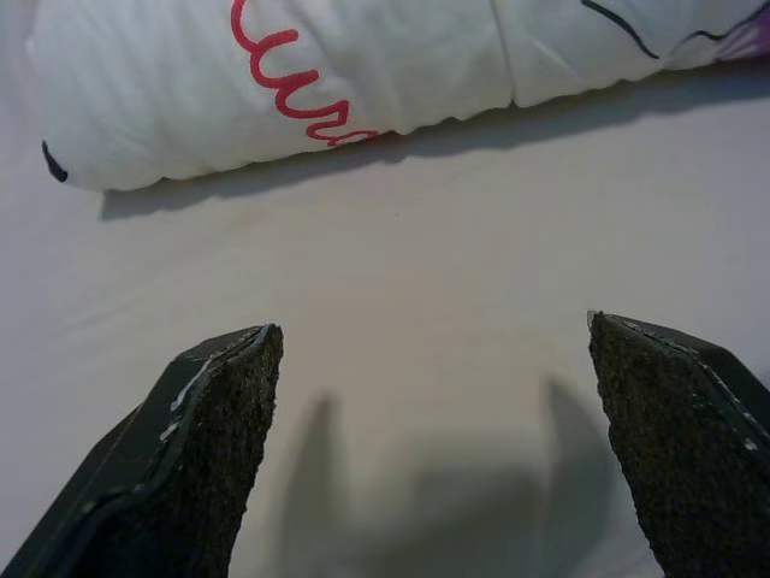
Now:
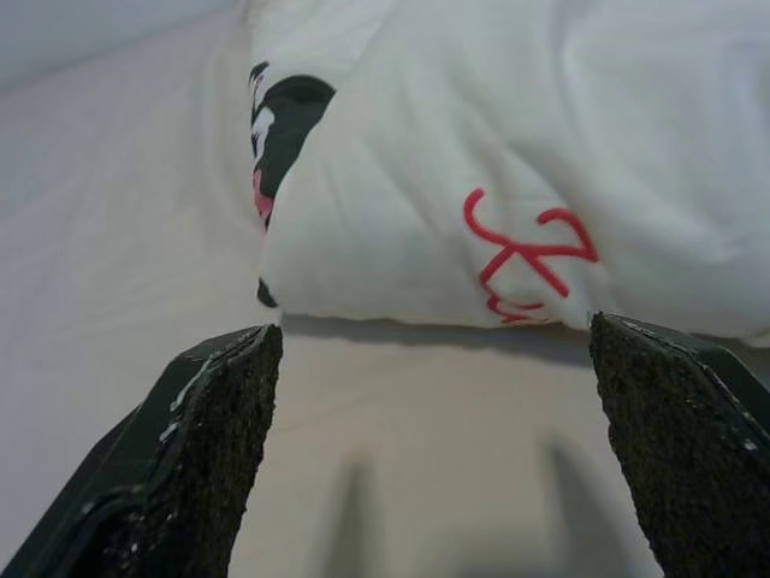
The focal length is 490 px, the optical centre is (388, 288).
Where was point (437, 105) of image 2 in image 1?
out of view
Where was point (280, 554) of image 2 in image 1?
[92, 431]
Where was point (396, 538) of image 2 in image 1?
hidden
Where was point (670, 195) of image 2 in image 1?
out of view
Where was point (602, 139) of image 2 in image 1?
out of view
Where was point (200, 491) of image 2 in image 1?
on the gripper
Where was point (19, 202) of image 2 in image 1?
out of view
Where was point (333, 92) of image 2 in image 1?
out of view
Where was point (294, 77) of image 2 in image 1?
out of view
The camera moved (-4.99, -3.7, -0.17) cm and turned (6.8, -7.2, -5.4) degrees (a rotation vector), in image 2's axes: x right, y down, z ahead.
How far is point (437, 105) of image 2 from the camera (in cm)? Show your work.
Same point in image 1: out of view, so can't triangulate
Estimated depth ≈ 18.1 cm
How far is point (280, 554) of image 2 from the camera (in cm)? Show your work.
Same point in image 1: (92, 431)
Lens distortion: small
Corrected for the turn = (92, 431) rotated by (-6.8, 7.2, 5.4) degrees = (147, 459)
Shift in x = 147 − 280 = -133 px
Pixels from centre = 147 − 388 = -241 px
Depth = (focal length × move right − pixels from centre × move ahead) ÷ shift = (490 × (-4.99) − (-241) × (-0.17)) ÷ (-133) = (-2445.1 − 40.97) ÷ (-133) = -2486.07 ÷ (-133) = 18.7 cm
